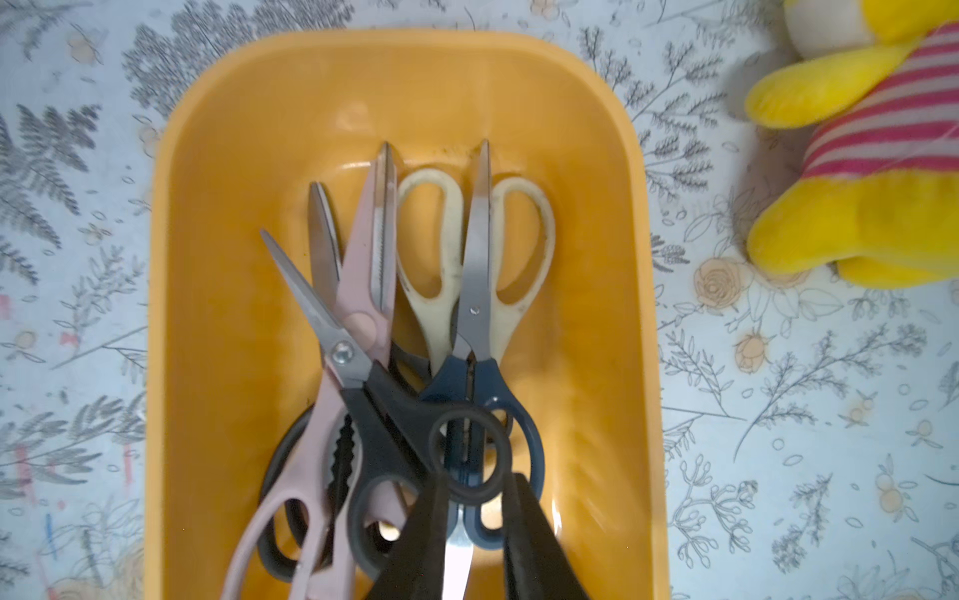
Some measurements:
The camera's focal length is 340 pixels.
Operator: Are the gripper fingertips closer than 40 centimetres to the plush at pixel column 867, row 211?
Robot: yep
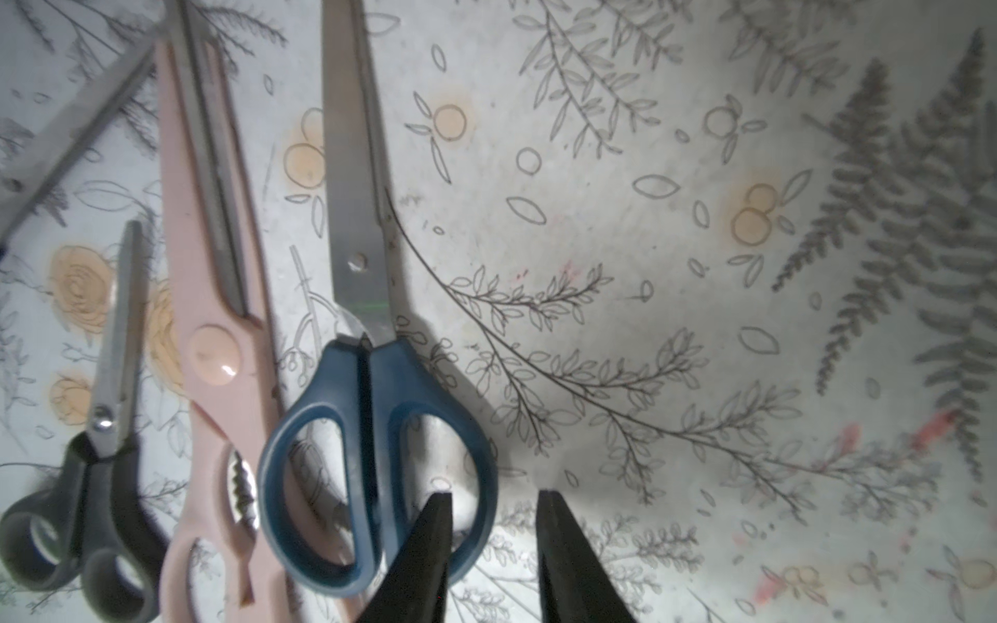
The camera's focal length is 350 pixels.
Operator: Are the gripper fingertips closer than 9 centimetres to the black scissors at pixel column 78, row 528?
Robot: nope
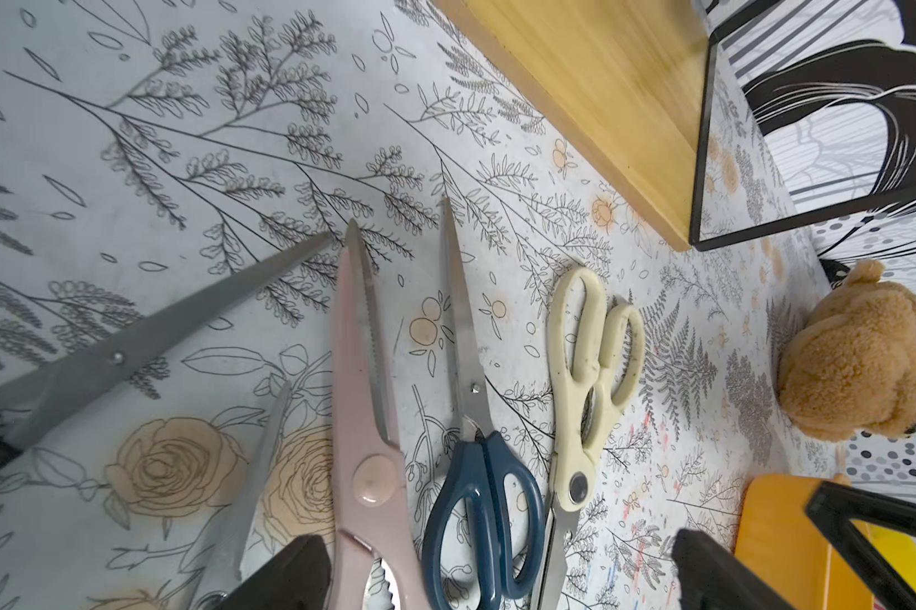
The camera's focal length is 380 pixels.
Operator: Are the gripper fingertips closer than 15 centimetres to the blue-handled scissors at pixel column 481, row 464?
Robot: yep
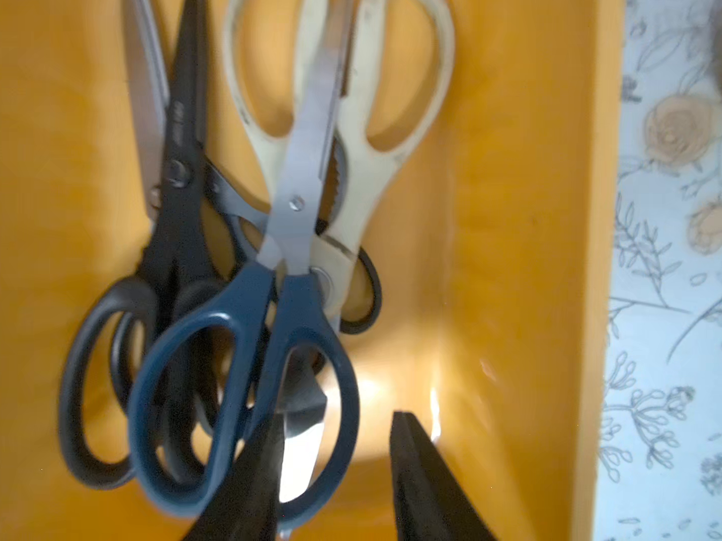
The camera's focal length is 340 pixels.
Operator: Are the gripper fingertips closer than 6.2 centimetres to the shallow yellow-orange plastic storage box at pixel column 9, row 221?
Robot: nope
